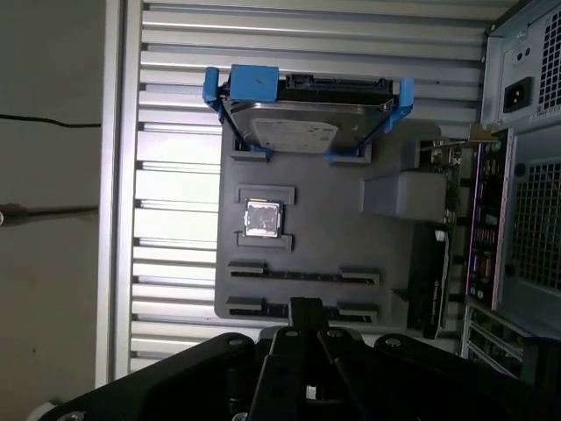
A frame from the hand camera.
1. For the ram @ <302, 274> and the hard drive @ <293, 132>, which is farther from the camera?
the ram
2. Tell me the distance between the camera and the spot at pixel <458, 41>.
34.0 cm
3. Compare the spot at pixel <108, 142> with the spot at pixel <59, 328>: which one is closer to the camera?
the spot at pixel <108, 142>
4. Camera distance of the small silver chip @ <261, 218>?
33.3 cm
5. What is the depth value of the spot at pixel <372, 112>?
20.4 cm
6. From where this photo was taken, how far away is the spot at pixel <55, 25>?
114.0 cm
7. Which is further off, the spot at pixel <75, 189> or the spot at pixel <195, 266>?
the spot at pixel <75, 189>
